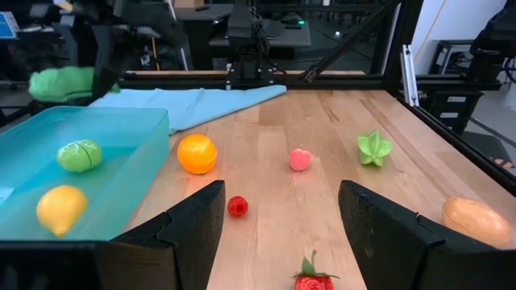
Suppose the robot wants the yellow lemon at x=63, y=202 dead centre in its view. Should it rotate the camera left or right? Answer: left
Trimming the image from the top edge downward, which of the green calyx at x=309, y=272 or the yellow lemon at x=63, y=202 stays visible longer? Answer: the green calyx
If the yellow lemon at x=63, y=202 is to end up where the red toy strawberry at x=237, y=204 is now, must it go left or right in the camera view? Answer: right
